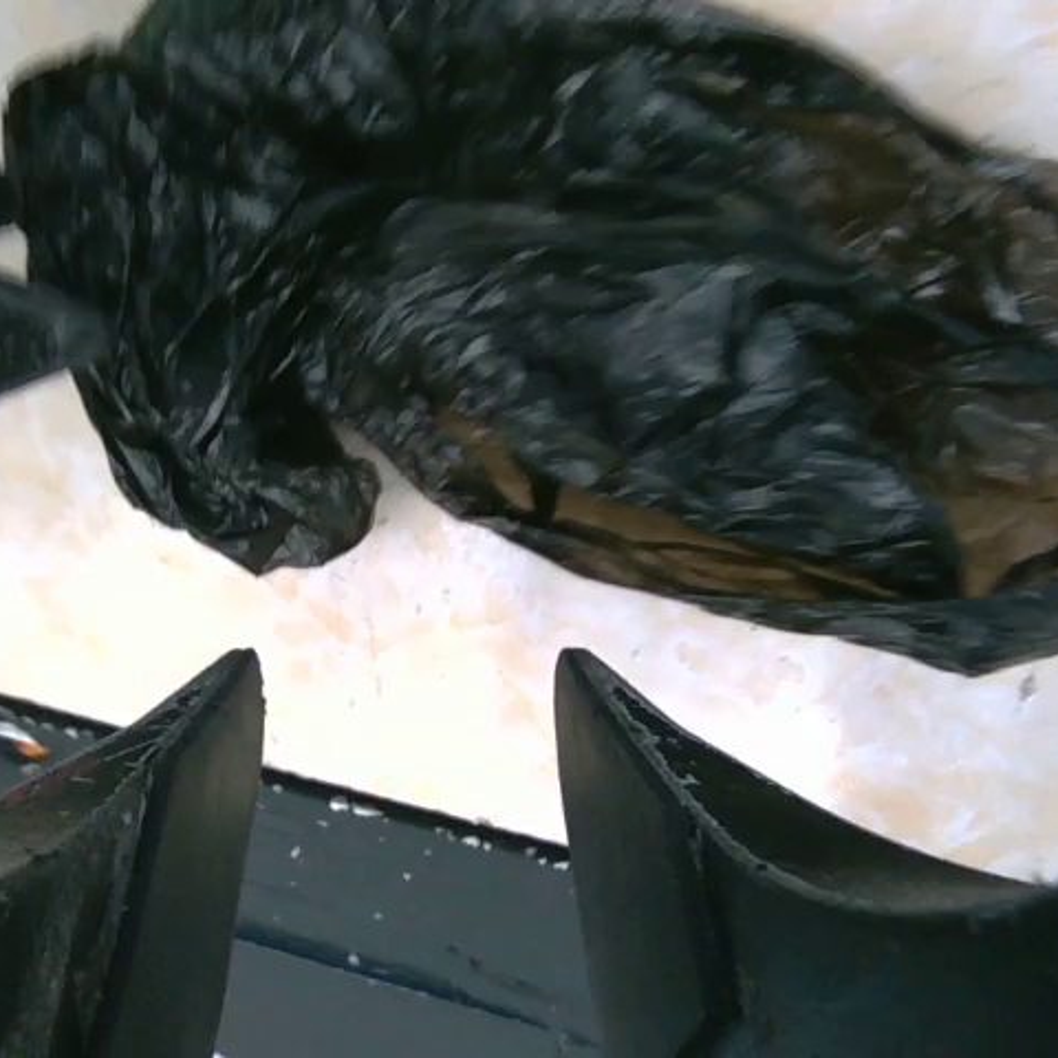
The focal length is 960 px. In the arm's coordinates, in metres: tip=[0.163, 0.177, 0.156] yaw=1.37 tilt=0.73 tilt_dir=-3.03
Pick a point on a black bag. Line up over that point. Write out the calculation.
Black bag: at (752, 340)
Where the gripper would land: (541, 521)
Error right in the image ≈ 0.052 m
Error up in the image ≈ 0.051 m
Image right, in the arm's axes = (cos(yaw), sin(yaw)) = (cos(1.37), sin(1.37)) = (0.199, 0.980)
Image up, in the arm's axes = (-sin(yaw), cos(yaw)) = (-0.980, 0.199)
Move = error right × image right + error up × image up = 0.052 × (0.199, 0.980) + 0.051 × (-0.980, 0.199) = (-0.040, 0.061) m
New position = tip + move = (0.163, 0.177) + (-0.040, 0.061) = (0.123, 0.238) m
Distance to move = √((-0.040)² + 0.061²) = 0.073 m
Lined up already (within 0.02 m)? 0.073 ≥ 0.02, so no
